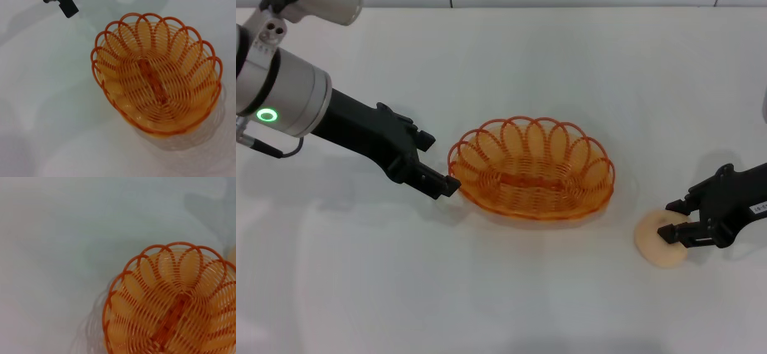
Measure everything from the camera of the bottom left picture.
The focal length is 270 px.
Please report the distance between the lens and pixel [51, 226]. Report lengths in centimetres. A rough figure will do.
40 centimetres.
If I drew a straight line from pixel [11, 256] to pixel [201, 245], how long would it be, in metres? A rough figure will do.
0.26 metres.
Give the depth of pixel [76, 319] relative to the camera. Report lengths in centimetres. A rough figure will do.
32 centimetres.
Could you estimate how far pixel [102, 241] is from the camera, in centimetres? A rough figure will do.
39 centimetres.
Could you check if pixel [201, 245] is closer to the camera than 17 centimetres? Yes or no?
No.
